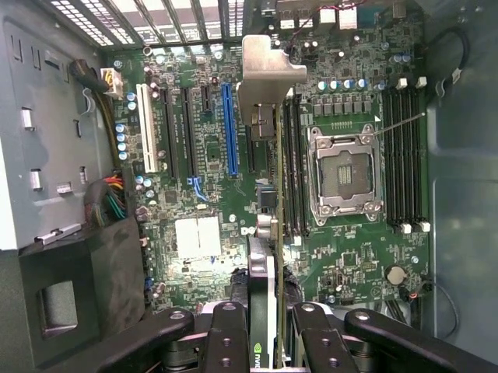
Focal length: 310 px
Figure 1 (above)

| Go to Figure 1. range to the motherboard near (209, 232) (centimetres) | 31.8 |
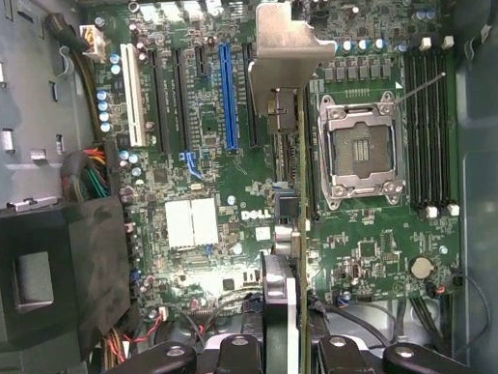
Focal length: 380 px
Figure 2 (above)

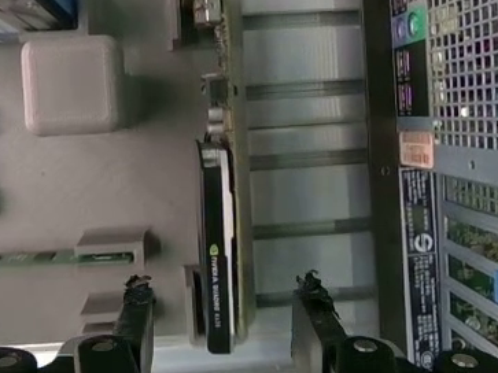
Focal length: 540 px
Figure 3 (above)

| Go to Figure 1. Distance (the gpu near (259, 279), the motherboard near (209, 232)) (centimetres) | 19.2 |
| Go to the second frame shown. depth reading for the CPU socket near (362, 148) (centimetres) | 34.2 |
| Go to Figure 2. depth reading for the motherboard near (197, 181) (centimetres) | 34.5 |
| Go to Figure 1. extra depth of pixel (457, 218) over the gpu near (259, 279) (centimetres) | 15.8 |
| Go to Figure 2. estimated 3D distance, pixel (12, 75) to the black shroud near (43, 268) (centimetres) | 11.8 |
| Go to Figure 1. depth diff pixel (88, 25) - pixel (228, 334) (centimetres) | 16.0 |
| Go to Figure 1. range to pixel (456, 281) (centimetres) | 29.6 |
